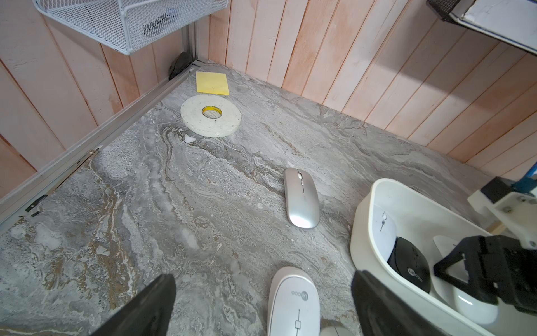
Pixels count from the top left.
How far ahead, along the approach direction, is the black mouse at (x=409, y=261) from the gripper fingers? [mm] Number only.
124
how much do we shift the wrist sideways to center the fingers on the tape roll
[mm] Number only. Count right as positive.
-113
Relative to where the hand is now, is the silver mouse at (x=303, y=203) left or right?
right
Can you see if the black mouse at (x=409, y=261) is left of the fingertips?
nope
Report the distance the silver mouse at (x=303, y=203) lies ahead of the fingertips along the gripper's heading. [mm] Number only.
181
